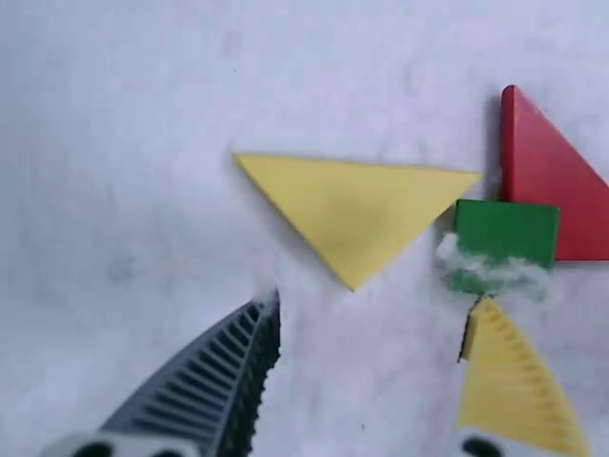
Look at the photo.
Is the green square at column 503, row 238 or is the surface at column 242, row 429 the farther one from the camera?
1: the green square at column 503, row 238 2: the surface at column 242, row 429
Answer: 1
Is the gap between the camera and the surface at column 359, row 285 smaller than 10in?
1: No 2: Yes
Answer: 2
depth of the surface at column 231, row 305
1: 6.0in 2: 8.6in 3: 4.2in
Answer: 1
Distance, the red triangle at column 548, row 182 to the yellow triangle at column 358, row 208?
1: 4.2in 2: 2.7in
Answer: 2
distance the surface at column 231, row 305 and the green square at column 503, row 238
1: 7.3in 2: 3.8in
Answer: 2
